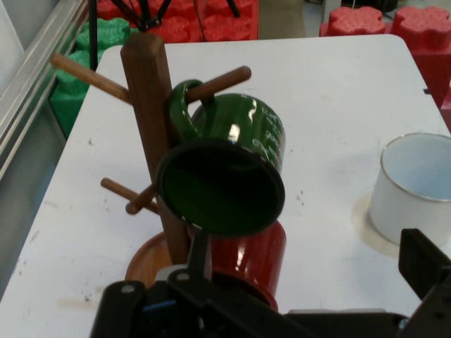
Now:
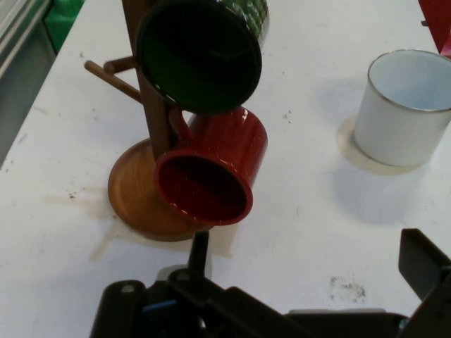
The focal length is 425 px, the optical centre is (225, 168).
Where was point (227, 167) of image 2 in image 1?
[250, 281]
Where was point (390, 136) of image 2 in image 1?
[409, 223]
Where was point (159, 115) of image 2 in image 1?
[177, 227]
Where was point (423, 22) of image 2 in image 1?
[425, 90]
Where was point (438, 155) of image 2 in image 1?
out of view
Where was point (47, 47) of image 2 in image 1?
[54, 125]
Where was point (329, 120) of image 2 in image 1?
[342, 200]
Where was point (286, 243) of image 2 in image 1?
out of view
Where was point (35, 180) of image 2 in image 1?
[49, 283]
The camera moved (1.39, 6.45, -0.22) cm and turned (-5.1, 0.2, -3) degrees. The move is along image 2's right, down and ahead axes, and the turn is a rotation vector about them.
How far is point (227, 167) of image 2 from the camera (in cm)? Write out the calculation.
In image 1: (250, 281)
Lens distortion: small
Without the rotation = (250, 281) rotated by (5.1, -0.2, 3) degrees = (243, 242)
Disparity in y = 242 - 167 = 75 px
Pixels from centre = 242 - 168 = 74 px
Depth = (focal length * move down - pixels from centre * move ahead) / disparity = (425 * 6.45 - 74 * (-0.22)) / 75 = (2741.25 - (-16.28)) / 75 = 2757.53 / 75 = 36.8 cm
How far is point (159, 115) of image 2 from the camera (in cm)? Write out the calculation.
In image 1: (177, 227)
Lens distortion: small
Without the rotation = (177, 227) rotated by (5.1, -0.2, 3) degrees = (174, 186)
Disparity in y = 186 - 115 = 71 px
Pixels from centre = 186 - 168 = 18 px
Depth = (focal length * move down - pixels from centre * move ahead) / disparity = (425 * 6.45 - 18 * (-0.22)) / 71 = (2741.25 - (-3.96)) / 71 = 2745.21 / 71 = 38.7 cm
